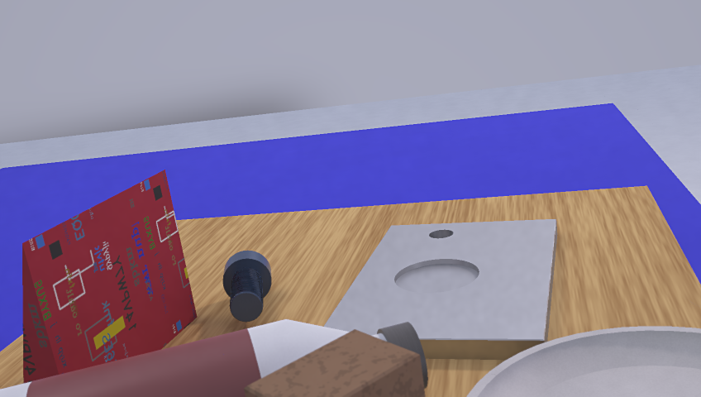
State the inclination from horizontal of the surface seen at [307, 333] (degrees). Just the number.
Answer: 27
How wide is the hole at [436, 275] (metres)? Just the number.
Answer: 0.052
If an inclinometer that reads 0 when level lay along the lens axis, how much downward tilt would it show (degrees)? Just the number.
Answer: 16
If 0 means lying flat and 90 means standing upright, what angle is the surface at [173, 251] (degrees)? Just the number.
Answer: 90
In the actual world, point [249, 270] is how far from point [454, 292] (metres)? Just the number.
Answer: 0.131
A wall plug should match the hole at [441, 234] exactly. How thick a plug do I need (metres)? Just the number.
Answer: 0.017
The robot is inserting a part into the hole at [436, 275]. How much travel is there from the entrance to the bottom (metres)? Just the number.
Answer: 0.003
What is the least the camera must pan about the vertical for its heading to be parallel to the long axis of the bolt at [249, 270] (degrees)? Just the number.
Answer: 4
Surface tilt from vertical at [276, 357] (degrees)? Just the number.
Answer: 57
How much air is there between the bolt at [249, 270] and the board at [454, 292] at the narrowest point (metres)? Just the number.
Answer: 0.044
